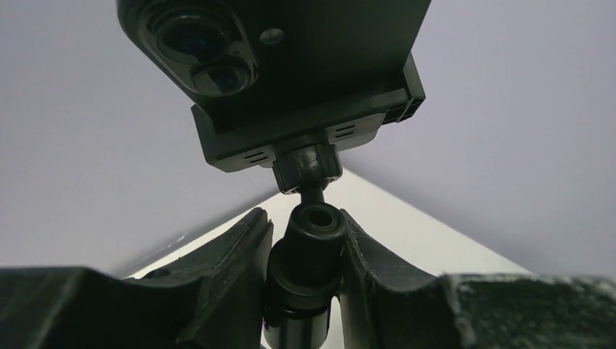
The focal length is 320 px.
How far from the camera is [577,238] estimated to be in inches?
22.80

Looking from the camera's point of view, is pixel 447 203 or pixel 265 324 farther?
pixel 447 203

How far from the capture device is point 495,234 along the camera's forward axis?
0.668m

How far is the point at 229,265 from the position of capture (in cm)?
8.2

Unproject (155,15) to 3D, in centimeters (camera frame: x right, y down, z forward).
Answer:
(-3.4, -3.5, 6.7)

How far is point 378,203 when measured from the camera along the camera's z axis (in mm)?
711

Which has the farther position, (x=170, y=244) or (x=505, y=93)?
(x=505, y=93)

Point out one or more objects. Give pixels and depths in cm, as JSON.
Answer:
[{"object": "phone", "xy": [305, 51], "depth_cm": 8.8}, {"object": "clamp", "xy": [312, 131], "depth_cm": 11.4}]

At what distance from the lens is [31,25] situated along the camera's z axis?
26.4cm

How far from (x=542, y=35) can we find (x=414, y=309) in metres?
0.646

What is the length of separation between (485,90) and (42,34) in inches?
25.47

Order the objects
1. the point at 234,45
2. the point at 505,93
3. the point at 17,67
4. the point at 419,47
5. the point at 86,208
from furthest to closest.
the point at 419,47
the point at 505,93
the point at 86,208
the point at 17,67
the point at 234,45

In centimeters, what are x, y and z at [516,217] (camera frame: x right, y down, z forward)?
(41.3, 7.9, 63.2)

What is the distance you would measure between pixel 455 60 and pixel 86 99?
600 millimetres

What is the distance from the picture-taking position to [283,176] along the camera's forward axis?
0.407 ft

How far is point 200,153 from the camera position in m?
0.478

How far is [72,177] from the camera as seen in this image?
34.9 centimetres

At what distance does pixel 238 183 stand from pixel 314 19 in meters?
0.524
